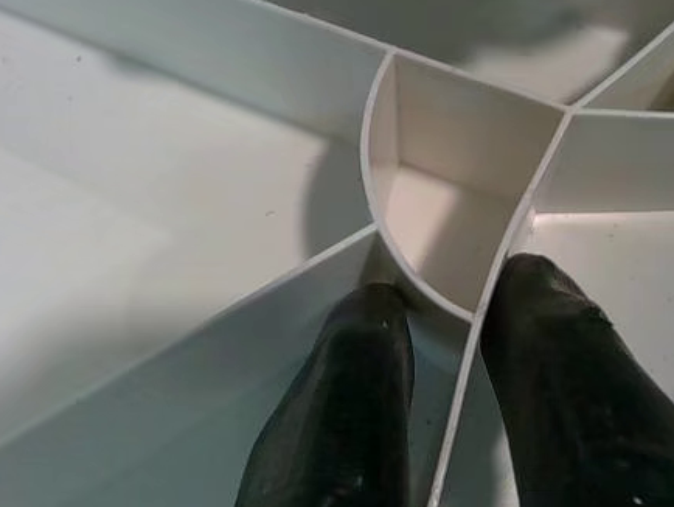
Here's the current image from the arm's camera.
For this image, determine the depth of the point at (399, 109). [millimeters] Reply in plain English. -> The camera sees the point at (399, 109) at a depth of 116 mm.
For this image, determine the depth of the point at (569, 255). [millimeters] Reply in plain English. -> The point at (569, 255) appears at a camera distance of 116 mm.
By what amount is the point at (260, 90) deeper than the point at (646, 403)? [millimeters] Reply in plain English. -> Depth-wise, the point at (260, 90) exceeds the point at (646, 403) by 78 mm.
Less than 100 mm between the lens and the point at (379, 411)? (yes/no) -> yes
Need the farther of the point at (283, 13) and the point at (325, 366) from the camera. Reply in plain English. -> Of the point at (283, 13) and the point at (325, 366), the one with the larger depth is the point at (283, 13).
